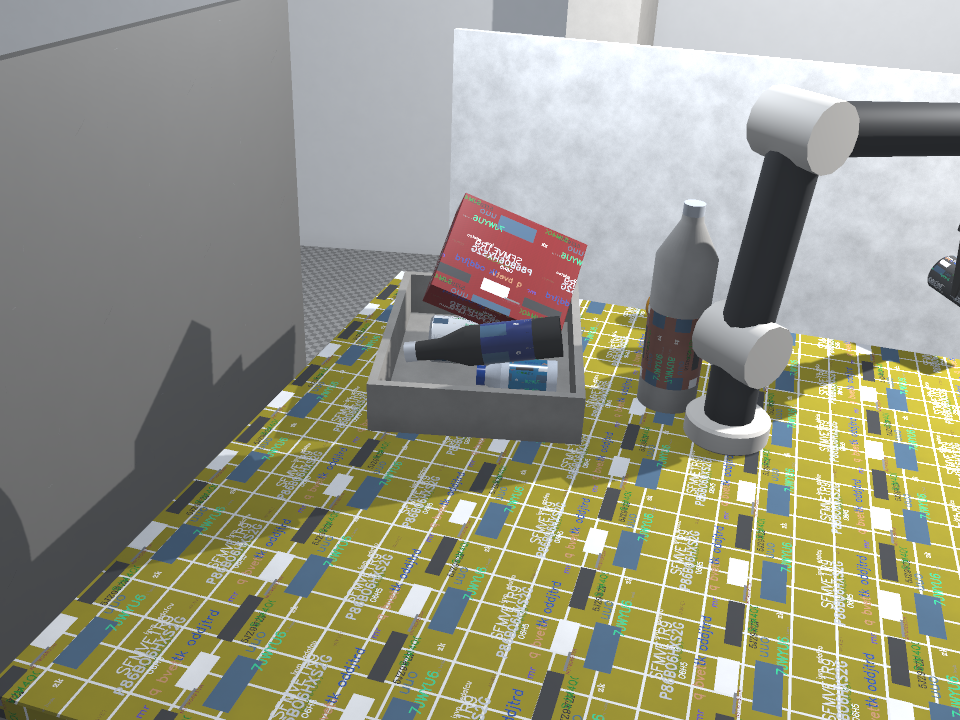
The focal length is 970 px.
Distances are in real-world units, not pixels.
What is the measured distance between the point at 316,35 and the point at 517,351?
8.923ft

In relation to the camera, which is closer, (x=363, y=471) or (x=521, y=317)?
(x=363, y=471)

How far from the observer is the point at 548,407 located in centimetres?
133.1

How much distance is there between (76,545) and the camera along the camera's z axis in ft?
4.578

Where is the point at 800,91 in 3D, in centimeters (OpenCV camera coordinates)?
(39.3, -33.0, 119.2)

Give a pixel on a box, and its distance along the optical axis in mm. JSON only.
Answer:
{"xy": [503, 267], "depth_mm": 1475}

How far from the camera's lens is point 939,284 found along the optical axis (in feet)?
5.262

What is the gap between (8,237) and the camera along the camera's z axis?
3.815 feet

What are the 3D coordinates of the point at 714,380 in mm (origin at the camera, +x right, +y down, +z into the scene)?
(323, 28, 1339)

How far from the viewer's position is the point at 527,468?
129.9 centimetres

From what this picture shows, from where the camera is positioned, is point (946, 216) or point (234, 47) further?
point (946, 216)

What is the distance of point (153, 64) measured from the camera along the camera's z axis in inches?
54.17

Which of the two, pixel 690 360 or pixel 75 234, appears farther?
pixel 690 360

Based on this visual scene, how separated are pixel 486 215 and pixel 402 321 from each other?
0.229m

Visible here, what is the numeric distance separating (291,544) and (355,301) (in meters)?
2.569

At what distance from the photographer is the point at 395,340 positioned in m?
1.514

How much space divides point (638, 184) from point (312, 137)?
7.296ft

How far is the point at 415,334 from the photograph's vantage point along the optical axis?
1.630m
